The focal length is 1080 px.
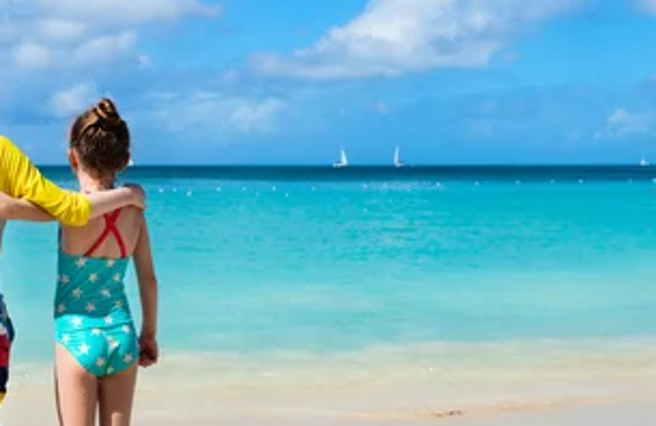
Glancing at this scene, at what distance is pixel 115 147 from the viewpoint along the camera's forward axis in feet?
13.3

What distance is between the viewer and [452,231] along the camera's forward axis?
31630mm

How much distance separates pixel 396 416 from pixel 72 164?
4539 mm

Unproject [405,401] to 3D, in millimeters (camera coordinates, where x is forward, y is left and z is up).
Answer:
(8646, -614, -1504)

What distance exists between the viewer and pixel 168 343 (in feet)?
37.7

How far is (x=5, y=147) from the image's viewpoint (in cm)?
376

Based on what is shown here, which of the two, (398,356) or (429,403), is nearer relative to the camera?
(429,403)

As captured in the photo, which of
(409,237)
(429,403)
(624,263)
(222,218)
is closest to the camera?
(429,403)

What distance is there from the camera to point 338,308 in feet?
47.3

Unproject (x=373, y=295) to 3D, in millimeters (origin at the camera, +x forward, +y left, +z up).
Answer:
(15823, -654, -1214)

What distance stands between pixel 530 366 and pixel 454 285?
22.9ft

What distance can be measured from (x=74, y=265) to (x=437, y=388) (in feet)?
18.7

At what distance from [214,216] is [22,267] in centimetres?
2066

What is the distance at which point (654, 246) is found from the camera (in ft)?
88.0

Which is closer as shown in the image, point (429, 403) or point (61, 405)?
point (61, 405)

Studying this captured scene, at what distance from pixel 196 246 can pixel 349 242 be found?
12.9ft

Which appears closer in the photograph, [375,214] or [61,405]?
[61,405]

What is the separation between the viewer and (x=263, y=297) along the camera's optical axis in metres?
15.5

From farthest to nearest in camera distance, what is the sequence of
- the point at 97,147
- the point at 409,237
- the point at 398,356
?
the point at 409,237 > the point at 398,356 > the point at 97,147

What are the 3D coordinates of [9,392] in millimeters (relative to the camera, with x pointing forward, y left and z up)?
(8465, 2557, -1446)

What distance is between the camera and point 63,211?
379 centimetres

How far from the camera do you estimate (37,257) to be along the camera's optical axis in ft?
70.5

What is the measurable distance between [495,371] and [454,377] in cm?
60
